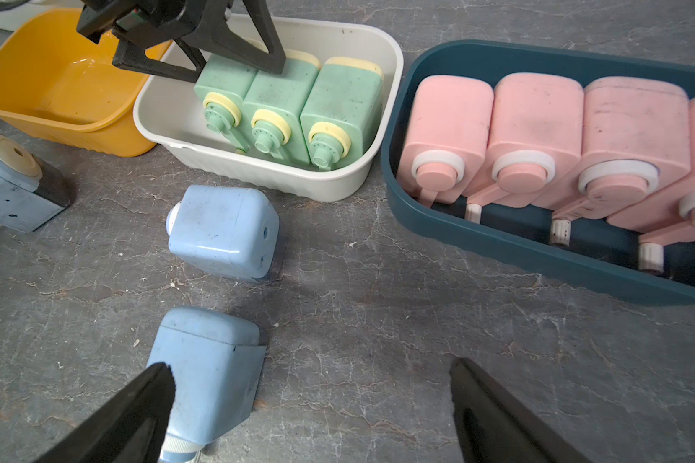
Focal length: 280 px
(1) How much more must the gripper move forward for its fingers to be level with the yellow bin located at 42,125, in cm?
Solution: About 24.3 cm
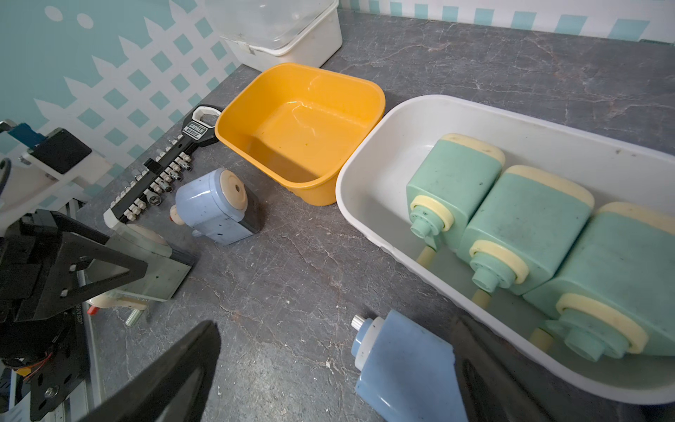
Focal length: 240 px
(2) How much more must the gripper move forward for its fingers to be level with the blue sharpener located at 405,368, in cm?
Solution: About 2.3 cm
